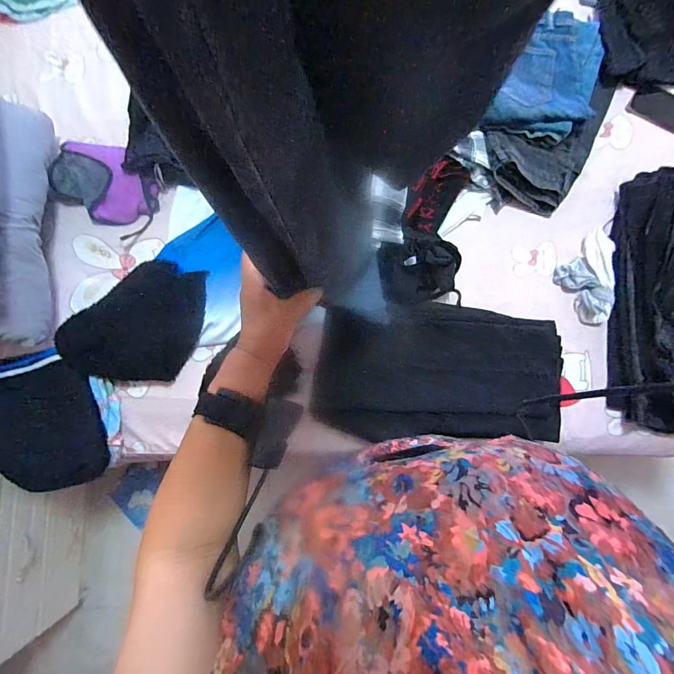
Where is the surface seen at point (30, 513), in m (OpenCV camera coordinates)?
(-0.791, 0.457, 0.947)

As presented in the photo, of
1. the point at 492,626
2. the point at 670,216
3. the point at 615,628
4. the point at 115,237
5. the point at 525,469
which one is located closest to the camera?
the point at 615,628

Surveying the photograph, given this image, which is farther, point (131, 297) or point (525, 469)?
point (131, 297)

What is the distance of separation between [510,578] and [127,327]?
0.82 m

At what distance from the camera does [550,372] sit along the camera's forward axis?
0.72m

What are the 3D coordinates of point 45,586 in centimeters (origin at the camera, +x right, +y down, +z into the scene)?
(-80.4, 68.8, 101.0)

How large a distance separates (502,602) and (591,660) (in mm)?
37

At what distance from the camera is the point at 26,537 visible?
0.94 m

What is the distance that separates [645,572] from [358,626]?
143mm

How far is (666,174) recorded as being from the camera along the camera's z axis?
29.45 inches

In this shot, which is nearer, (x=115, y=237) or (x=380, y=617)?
(x=380, y=617)

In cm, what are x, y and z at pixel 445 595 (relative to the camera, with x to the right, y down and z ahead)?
(5.6, 13.5, 19.1)

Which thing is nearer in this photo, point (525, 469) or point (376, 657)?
point (376, 657)

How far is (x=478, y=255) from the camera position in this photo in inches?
31.86

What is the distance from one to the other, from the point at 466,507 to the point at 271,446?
0.21 metres

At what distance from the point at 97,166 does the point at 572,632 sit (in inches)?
40.21

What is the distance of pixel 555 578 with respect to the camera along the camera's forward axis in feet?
0.59

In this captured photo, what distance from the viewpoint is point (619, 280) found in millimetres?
755

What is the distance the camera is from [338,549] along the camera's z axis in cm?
21.9

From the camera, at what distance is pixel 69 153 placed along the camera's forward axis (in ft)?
2.61

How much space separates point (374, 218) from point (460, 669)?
2.010ft

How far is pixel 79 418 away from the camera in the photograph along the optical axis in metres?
0.78

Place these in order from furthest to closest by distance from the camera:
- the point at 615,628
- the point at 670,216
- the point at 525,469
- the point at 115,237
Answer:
the point at 115,237 → the point at 670,216 → the point at 525,469 → the point at 615,628
